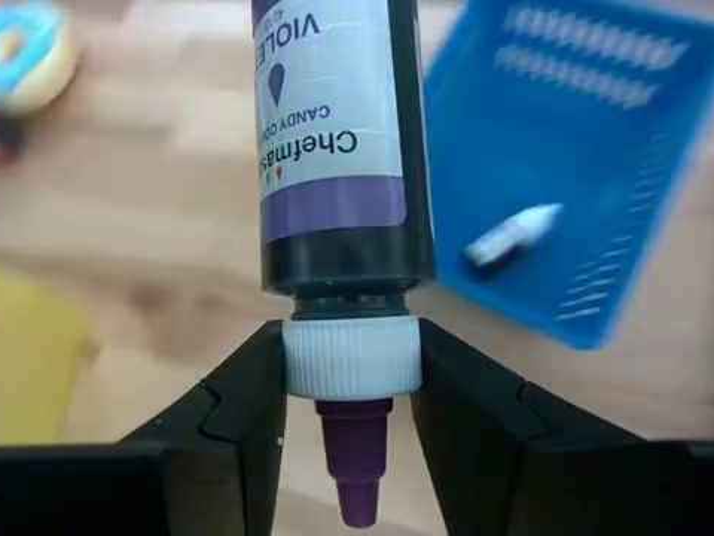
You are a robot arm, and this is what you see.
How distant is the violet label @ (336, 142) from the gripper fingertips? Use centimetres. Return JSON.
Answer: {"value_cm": 4.6}
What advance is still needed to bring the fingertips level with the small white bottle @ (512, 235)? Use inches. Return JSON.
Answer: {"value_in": 5.3}
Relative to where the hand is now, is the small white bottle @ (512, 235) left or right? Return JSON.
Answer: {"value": "right"}
